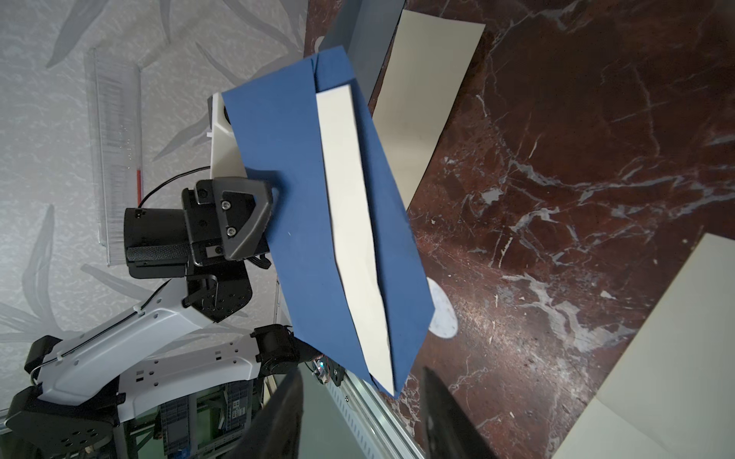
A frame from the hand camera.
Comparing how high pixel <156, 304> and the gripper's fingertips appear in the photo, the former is higher.
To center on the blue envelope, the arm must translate left.
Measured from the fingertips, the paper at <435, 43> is 35.4 cm away.
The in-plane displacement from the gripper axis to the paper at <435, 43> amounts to 8.9 cm to the right and 13.8 cm up.
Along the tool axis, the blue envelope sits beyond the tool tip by 10.6 cm.
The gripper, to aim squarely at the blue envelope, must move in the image up.
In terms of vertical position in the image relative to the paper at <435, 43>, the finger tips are further down.
